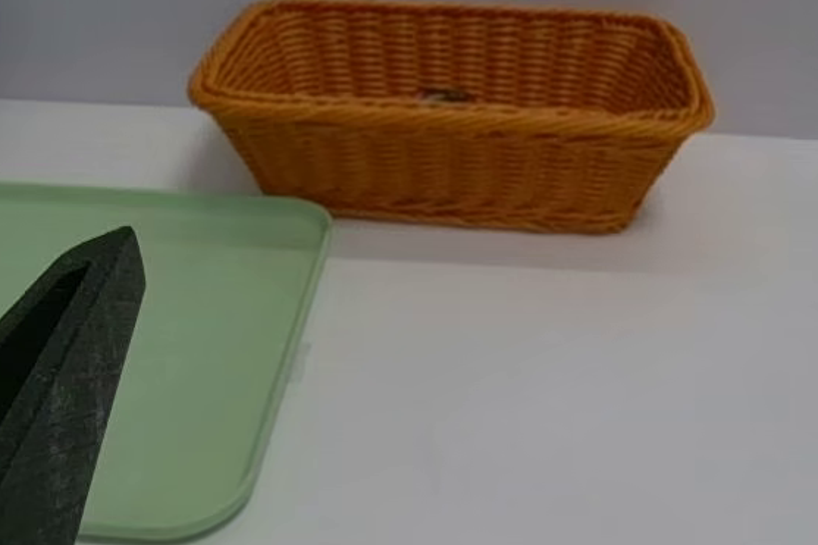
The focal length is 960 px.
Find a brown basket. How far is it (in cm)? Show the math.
Pixel: (416, 113)
Edges: (192, 99), (700, 129)
Size in pixels = √((700 - 192)² + (129 - 99)²) = 509 px
Actual size ≈ 27.0 cm
Distance from the camera = focal length · actual size / size in pixels = 960 · 27.0 / 509 = 50.9 cm
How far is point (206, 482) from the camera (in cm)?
38.7
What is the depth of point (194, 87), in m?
0.52
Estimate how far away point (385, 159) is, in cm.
53.6
